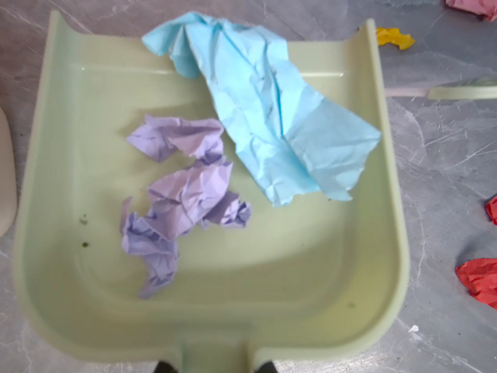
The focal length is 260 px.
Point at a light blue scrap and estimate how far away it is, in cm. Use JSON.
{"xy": [306, 144], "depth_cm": 11.3}
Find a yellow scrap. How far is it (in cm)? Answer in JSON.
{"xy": [389, 35], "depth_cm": 37.7}
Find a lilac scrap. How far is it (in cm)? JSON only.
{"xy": [192, 199], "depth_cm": 10.4}
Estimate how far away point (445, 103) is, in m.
0.374
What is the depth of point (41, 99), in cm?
10.1
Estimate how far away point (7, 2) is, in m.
0.358
